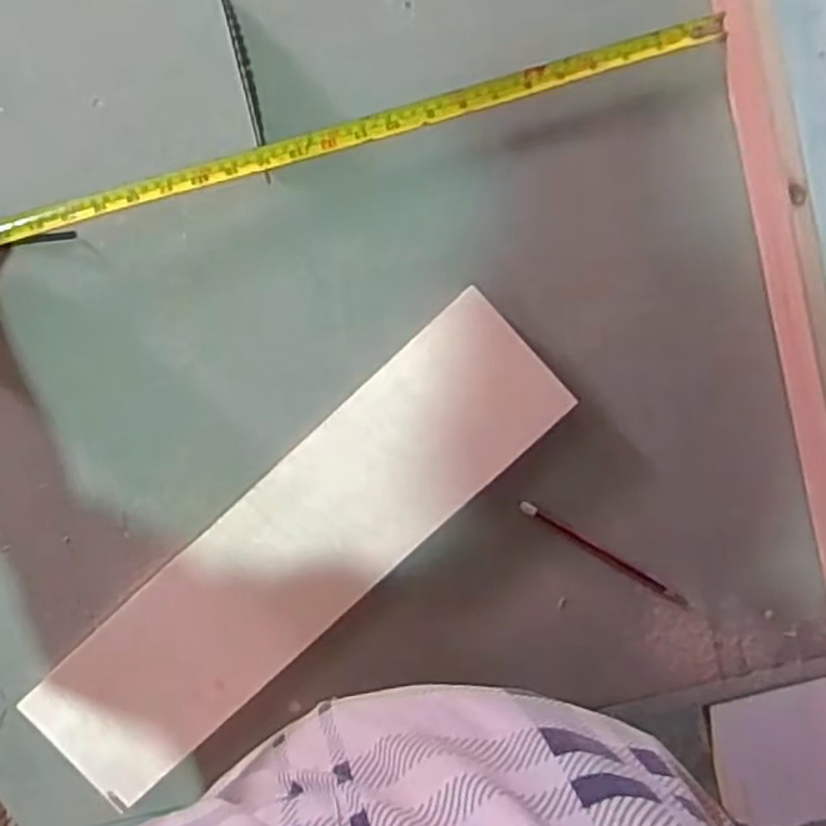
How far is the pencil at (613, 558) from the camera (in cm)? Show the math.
Opposite edges: (519, 503), (688, 605)
Real span parallel to the image plane ≈ 15.6 cm
Span in pixels = √((688 − 519)² + (605 − 503)²) = 197 px
Focal length ≈ 790 px
Depth = focal length × real span ÷ span in pixels = 790 × 15.6 ÷ 197 = 62.6 cm
